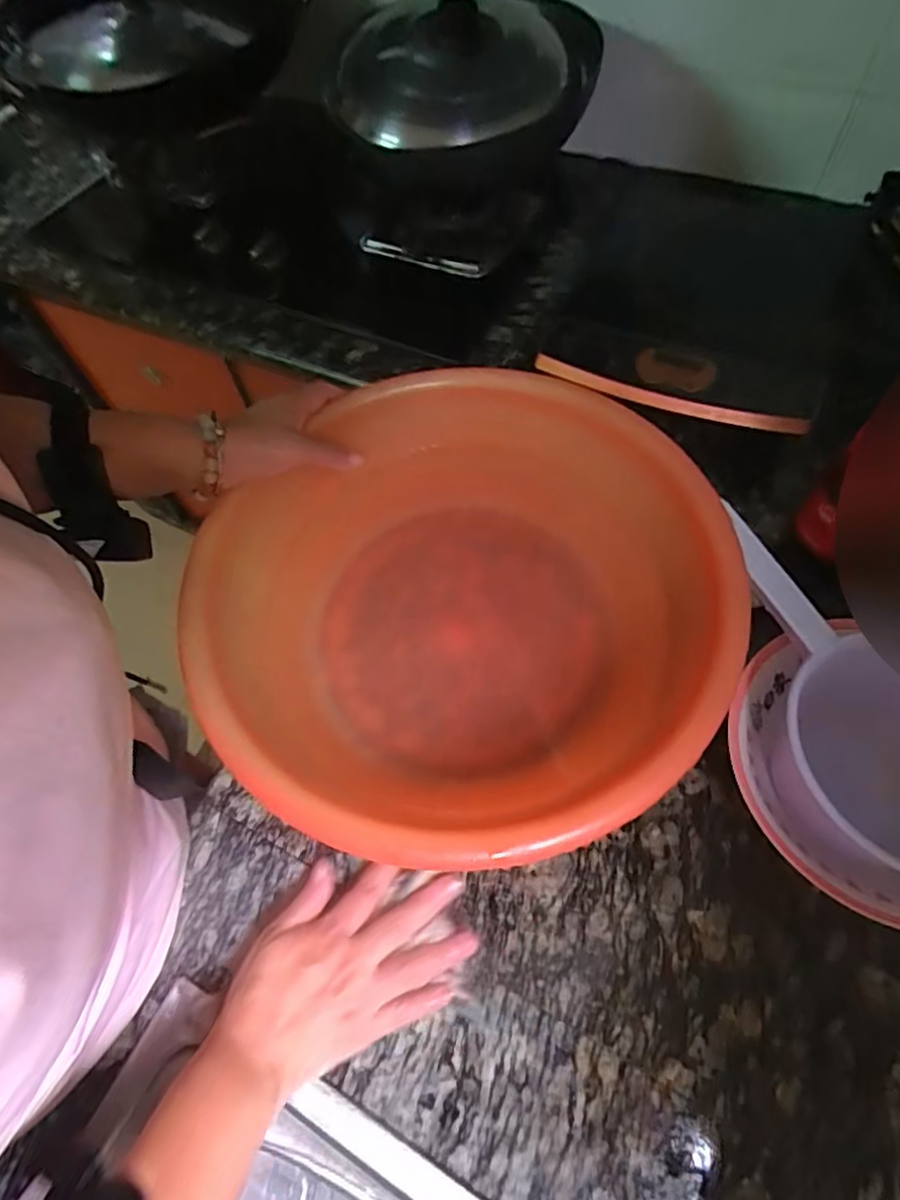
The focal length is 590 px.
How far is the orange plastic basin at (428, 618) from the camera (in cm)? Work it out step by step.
Endpoints: (179, 618), (750, 618)
Real span ≈ 43.6 cm
Span in the image = 750 - 179 = 571 px
Depth = focal length × real span / span in the image = 590 × 43.6 / 571 = 45.1 cm
